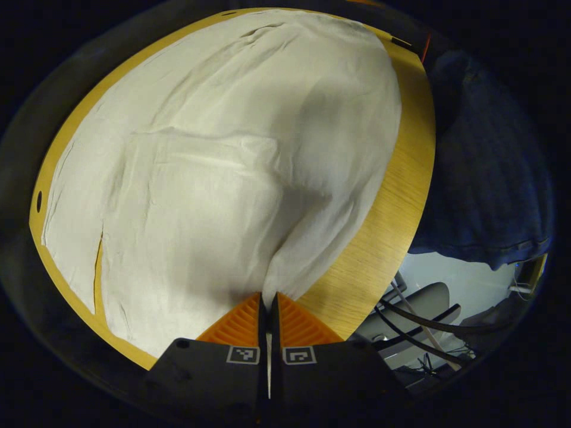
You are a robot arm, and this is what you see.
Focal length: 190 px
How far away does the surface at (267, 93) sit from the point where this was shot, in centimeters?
approximately 13.2 cm
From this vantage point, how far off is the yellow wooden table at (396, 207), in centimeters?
approximately 13.1 cm
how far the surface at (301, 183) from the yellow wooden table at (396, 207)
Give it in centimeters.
approximately 7.8 cm
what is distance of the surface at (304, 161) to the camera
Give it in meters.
approximately 0.127 m
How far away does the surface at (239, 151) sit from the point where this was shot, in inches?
approximately 5.1 in
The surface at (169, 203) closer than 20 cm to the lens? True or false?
true
